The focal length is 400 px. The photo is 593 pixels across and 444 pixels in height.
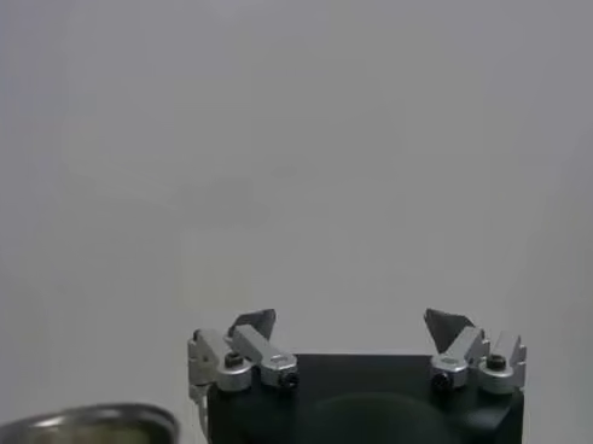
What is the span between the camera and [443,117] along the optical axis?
50.2 cm

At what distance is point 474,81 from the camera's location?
1.614ft

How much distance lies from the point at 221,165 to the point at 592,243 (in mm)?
505

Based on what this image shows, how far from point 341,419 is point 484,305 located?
42.2 centimetres

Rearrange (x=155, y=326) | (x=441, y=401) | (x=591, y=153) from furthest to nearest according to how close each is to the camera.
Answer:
(x=155, y=326)
(x=591, y=153)
(x=441, y=401)

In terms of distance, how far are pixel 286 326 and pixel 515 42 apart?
0.482m

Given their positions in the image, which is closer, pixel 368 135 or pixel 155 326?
pixel 368 135

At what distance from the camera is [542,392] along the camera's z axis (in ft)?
1.501

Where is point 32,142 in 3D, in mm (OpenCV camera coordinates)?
(-410, -123, 654)

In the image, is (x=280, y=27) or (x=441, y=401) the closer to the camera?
(x=441, y=401)

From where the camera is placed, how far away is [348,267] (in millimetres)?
536

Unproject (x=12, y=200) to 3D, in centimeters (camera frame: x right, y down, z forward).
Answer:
(-44.4, -3.3, 66.2)

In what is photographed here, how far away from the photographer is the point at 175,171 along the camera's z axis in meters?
0.614

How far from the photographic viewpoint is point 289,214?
0.567m

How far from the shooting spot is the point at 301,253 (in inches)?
21.99

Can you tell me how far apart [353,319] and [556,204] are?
29.7 centimetres

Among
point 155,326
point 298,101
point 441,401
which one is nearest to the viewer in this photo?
point 441,401

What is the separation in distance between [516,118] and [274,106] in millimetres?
326

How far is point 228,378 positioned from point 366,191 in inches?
16.43

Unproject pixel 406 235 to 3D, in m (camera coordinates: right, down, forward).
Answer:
(0.146, 0.018, 0.512)

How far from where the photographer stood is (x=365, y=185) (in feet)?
1.744

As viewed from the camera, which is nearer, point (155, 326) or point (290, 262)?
point (290, 262)

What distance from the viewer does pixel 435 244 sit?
1.641 feet
